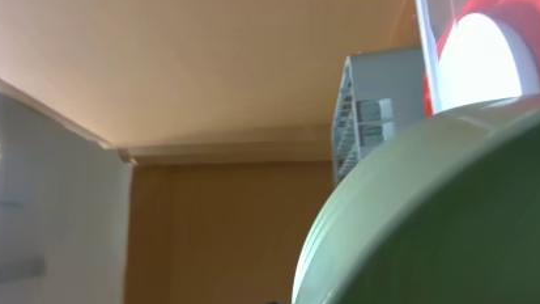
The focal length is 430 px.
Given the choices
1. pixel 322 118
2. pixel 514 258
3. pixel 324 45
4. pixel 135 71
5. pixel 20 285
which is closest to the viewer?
pixel 514 258

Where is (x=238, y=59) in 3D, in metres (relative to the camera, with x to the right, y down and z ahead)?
(-0.059, -0.176, 0.824)

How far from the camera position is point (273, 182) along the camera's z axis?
4.135 feet

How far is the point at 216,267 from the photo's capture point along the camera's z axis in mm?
1216

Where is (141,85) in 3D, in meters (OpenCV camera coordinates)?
(-0.274, -0.141, 0.932)

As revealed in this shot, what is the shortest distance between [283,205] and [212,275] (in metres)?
0.285

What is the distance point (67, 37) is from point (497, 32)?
0.687 meters

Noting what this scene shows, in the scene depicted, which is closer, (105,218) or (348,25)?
(348,25)

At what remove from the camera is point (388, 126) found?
1.756 ft

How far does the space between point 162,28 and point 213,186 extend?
0.646 meters

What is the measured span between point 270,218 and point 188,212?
24.6 cm

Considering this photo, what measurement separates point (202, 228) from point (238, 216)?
114mm

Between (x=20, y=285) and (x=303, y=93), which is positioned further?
(x=20, y=285)

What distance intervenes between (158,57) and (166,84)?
0.117 m

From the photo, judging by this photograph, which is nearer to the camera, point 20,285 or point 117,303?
point 117,303

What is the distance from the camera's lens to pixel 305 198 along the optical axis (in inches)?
48.46

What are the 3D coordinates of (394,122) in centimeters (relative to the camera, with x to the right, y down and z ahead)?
(15.9, -3.7, 53.5)

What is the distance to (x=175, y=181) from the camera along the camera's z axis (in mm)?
1313

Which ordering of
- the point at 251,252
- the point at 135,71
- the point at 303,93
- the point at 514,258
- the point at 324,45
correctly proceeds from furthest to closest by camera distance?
the point at 251,252
the point at 303,93
the point at 135,71
the point at 324,45
the point at 514,258

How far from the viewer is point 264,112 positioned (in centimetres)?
106.3

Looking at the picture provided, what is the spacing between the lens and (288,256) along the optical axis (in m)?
1.189

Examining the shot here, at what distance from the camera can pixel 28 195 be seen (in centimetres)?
203.4

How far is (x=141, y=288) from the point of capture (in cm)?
123.7
